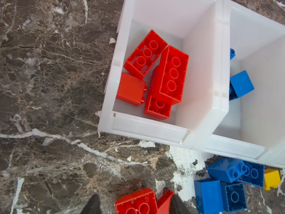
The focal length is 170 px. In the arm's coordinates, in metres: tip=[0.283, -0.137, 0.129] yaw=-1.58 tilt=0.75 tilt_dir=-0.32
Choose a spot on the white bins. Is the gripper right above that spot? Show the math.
White bins: at (162, 130)
Going straight down, the gripper lands at: (106, 176)
Error right in the image ≈ 0.059 m
Error up in the image ≈ 0.051 m
Image right, in the arm's axes = (cos(yaw), sin(yaw)) = (cos(-1.58), sin(-1.58)) = (-0.009, -1.000)
Image up, in the arm's axes = (-sin(yaw), cos(yaw)) = (1.000, -0.009)
Move = error right * image right + error up * image up = 0.059 * (-0.009, -1.000) + 0.051 * (1.000, -0.009) = (0.050, -0.059) m
Target = tip + move = (0.283, -0.137) + (0.050, -0.059) = (0.333, -0.196) m
Distance to move = sqrt(0.050^2 + (-0.059)^2) = 0.077 m
Lined up (within 0.02 m)? 0.077 >= 0.02, so no
